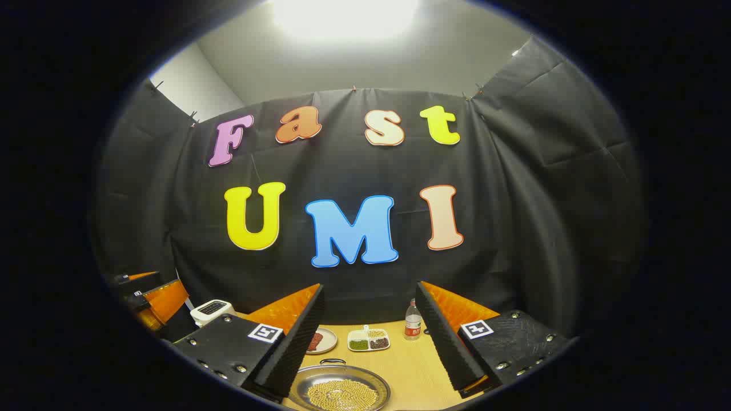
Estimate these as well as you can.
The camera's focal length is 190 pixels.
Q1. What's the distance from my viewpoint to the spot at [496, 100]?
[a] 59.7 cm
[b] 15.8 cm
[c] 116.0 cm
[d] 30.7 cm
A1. a

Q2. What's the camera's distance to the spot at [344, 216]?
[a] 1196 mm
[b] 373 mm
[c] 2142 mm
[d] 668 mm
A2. d

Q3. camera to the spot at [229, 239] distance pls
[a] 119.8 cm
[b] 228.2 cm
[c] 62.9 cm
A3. c

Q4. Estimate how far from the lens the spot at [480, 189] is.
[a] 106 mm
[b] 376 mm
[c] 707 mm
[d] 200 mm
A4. c

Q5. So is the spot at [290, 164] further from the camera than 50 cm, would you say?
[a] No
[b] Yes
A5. b

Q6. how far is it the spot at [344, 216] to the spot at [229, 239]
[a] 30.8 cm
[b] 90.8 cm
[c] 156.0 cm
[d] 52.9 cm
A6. d

